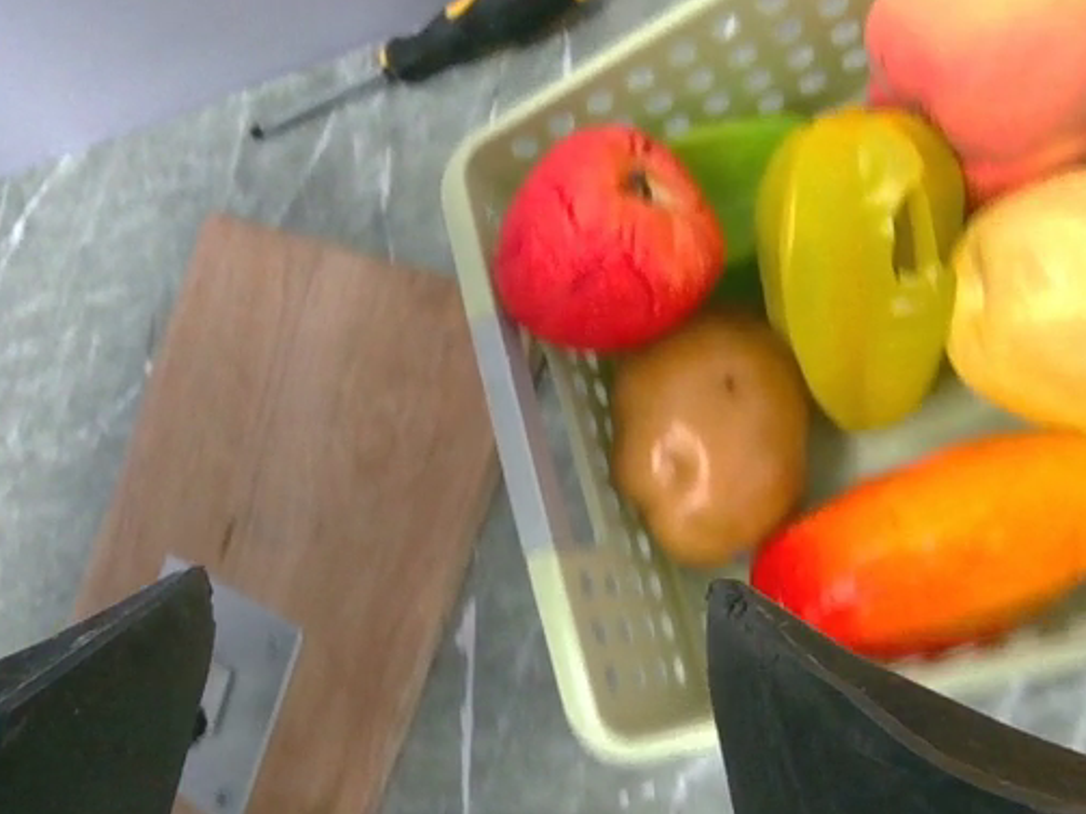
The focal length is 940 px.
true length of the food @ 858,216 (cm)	9
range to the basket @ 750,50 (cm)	30
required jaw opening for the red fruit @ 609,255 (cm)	7
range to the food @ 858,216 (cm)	26
